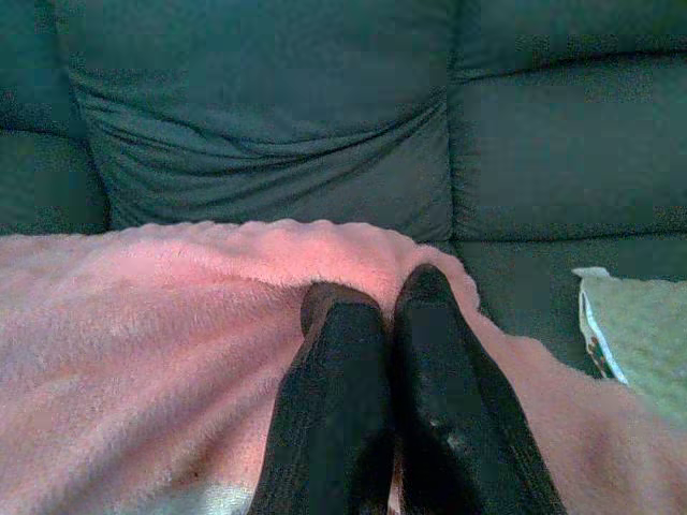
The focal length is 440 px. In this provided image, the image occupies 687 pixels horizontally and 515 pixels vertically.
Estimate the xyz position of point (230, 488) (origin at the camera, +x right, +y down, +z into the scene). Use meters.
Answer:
(-0.022, 0.045, 0.081)

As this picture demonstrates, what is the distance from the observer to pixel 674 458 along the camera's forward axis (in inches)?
3.36

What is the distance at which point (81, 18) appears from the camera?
0.490 metres

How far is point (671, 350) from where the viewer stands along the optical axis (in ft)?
1.346

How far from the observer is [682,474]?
0.272 feet

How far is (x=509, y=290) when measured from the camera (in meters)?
0.567

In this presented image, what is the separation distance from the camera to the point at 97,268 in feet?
0.396

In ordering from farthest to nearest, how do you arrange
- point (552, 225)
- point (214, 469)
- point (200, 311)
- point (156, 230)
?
1. point (552, 225)
2. point (156, 230)
3. point (200, 311)
4. point (214, 469)

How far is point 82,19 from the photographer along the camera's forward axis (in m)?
0.489

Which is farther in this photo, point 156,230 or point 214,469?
point 156,230

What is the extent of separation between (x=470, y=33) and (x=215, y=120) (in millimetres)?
356

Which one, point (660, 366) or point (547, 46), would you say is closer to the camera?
point (660, 366)

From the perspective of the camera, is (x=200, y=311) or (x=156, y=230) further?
(x=156, y=230)

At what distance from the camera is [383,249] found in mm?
102

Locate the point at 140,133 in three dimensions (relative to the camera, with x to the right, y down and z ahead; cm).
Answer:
(-25.5, -14.9, 53.7)

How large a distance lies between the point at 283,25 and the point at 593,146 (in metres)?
0.451

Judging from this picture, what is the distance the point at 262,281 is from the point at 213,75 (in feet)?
1.539

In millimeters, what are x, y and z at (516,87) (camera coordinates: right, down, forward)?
(245, -235, 610)

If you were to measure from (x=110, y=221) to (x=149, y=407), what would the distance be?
0.612m

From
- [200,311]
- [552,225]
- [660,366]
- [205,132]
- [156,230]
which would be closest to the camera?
[200,311]

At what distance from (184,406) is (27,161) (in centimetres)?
61.7

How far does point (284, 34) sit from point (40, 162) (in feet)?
1.199

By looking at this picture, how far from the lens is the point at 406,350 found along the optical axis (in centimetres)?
6.8
